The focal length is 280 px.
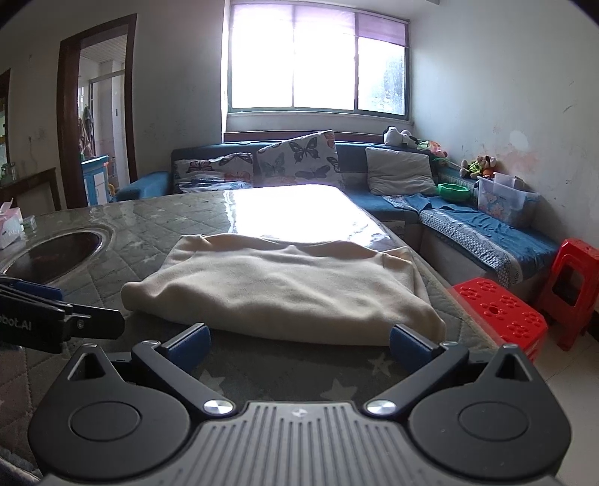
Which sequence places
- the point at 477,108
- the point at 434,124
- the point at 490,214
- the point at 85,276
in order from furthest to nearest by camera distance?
the point at 434,124 → the point at 477,108 → the point at 490,214 → the point at 85,276

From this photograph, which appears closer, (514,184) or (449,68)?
(514,184)

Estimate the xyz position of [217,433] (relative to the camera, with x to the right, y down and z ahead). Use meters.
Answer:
(-0.017, 0.036, 0.047)

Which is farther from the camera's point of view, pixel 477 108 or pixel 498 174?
pixel 477 108

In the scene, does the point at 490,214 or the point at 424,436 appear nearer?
the point at 424,436

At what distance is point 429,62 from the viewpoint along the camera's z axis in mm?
2127

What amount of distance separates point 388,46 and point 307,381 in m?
3.515

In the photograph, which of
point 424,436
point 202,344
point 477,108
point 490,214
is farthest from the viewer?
point 477,108

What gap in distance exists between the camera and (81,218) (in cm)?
52.3

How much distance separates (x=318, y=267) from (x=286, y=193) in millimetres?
403

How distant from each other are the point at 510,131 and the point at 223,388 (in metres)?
2.298

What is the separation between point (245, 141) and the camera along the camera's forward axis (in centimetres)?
225.8

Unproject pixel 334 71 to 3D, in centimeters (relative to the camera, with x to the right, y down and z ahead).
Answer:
(37.5, -204.8, 249.6)

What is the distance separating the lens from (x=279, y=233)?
409 millimetres

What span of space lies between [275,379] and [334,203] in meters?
0.438

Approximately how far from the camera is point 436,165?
7.078 ft

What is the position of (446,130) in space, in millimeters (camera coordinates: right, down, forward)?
(1420, -1256, 2200)

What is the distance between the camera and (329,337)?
0.637ft

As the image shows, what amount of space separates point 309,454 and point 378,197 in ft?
6.637

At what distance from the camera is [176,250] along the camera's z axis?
28.9 centimetres

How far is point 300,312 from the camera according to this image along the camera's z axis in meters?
0.201

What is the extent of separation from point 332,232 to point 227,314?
246 millimetres

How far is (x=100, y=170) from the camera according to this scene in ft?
8.994
